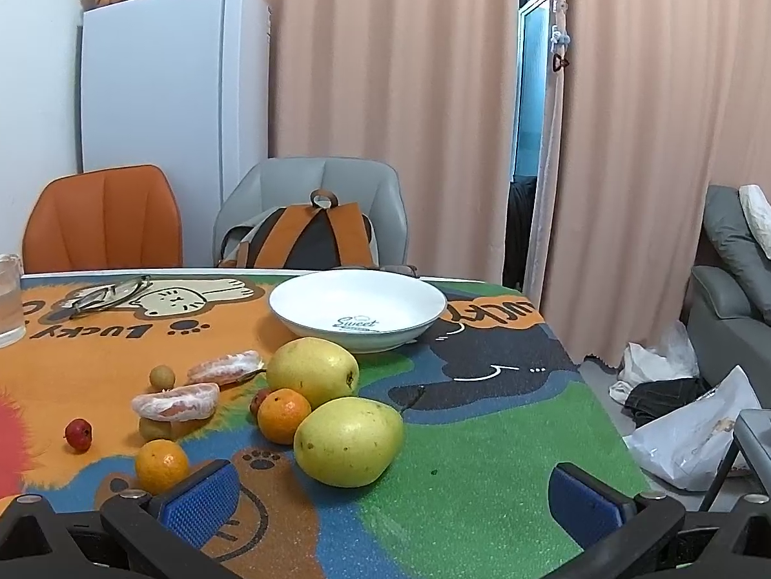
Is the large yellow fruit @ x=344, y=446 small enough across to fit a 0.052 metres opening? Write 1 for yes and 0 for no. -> 0
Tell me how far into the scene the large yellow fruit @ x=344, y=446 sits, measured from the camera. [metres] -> approximately 0.294 metres
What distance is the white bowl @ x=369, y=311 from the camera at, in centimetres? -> approximately 59.2 centimetres
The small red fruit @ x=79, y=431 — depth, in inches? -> approximately 12.6 inches
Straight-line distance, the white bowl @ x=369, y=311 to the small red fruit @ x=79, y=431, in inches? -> approximately 14.5 inches
